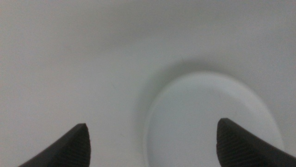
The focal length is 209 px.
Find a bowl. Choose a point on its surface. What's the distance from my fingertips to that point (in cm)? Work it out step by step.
Where the fingertips would meet: pixel (157, 135), depth: about 11.9 cm
Bowl: pixel (209, 125), depth: about 29.7 cm
Ahead = object depth - fingertip depth = 29.7 - 11.9 = 17.8 cm
Right of the fingertips: about 7.9 cm
Down from the fingertips: about 2.9 cm
Total distance = sqrt(ahead^2 + right^2 + down^2) = sqrt(17.8^2 + 7.9^2 + 2.9^2) = 19.7 cm
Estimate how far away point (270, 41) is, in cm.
38.1
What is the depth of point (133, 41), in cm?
33.2
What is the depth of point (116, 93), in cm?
29.5
